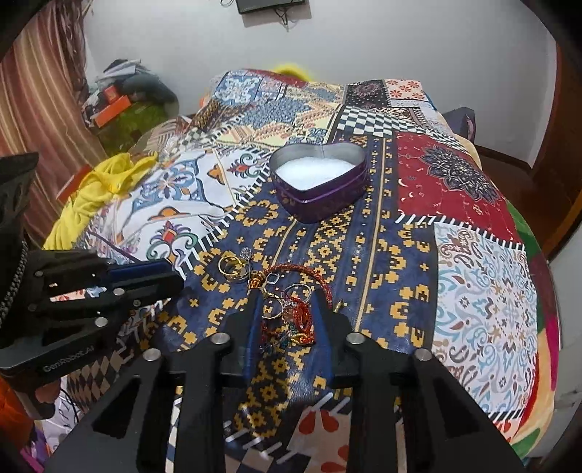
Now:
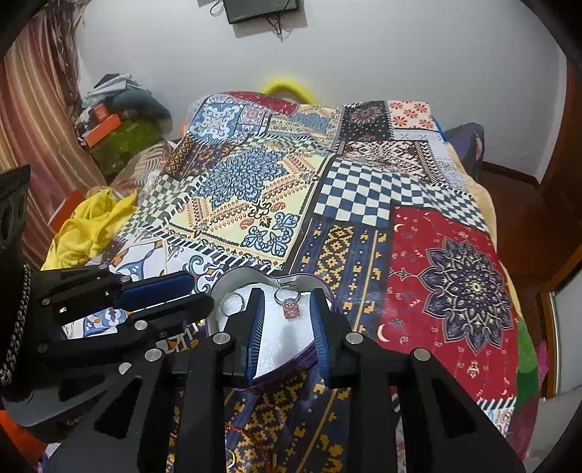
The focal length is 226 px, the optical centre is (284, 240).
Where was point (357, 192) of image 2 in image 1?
[366, 120]
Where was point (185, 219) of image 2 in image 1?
[231, 137]
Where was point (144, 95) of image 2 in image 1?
[153, 79]
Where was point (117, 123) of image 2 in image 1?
[127, 104]
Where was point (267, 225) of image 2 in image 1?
[303, 134]
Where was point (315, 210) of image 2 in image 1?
[338, 127]
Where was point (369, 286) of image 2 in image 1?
[385, 160]
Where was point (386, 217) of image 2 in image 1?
[389, 133]
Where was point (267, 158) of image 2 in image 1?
[295, 102]
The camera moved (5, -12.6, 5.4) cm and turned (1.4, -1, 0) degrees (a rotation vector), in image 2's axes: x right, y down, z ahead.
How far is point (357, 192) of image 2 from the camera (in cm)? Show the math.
Match in image 1: (366, 120)
Lens distortion: too large to triangulate
Estimated depth ≈ 25.0 cm
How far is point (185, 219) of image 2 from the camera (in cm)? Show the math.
Match in image 1: (231, 137)
Lens distortion: too large to triangulate
Estimated depth ≈ 27.2 cm
